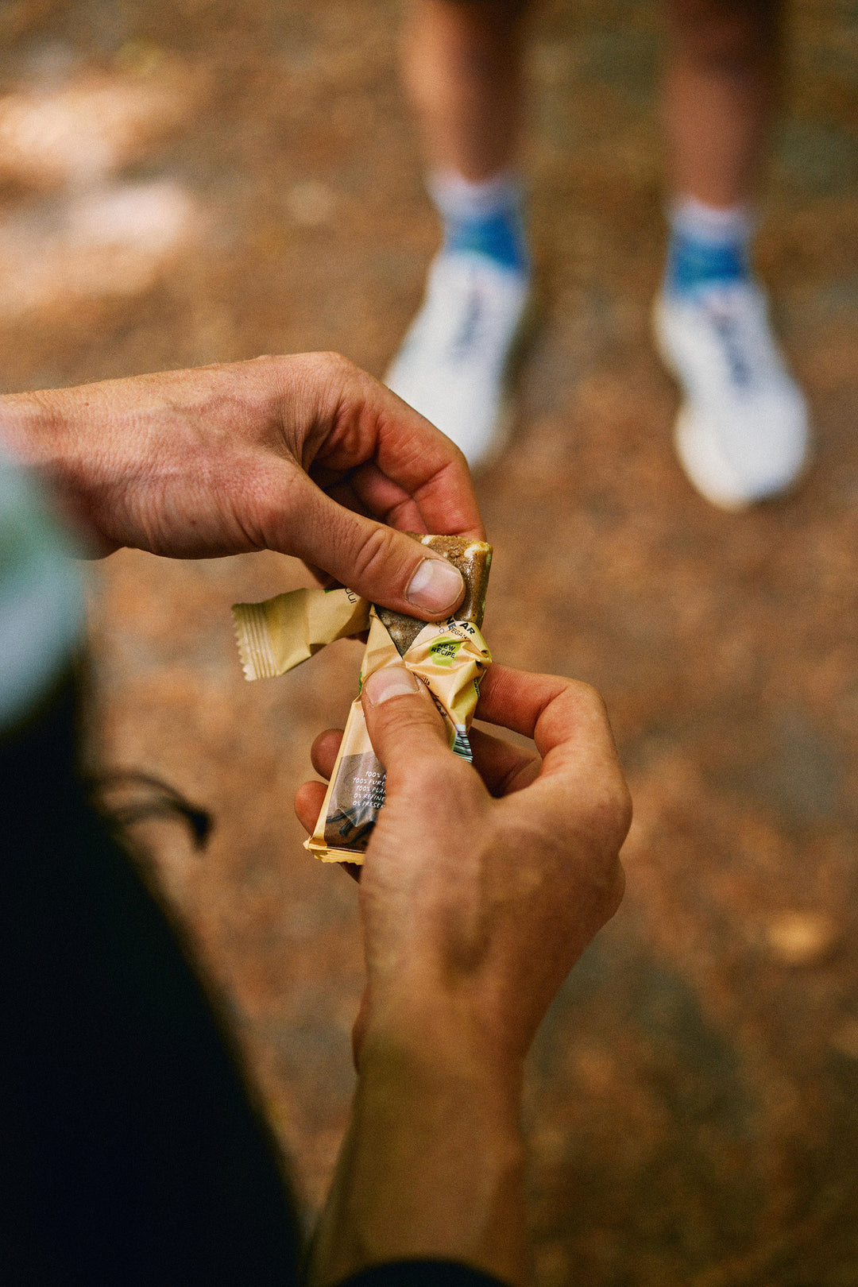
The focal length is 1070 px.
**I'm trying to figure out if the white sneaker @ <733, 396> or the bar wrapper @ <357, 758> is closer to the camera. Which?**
The nearer one is the bar wrapper.

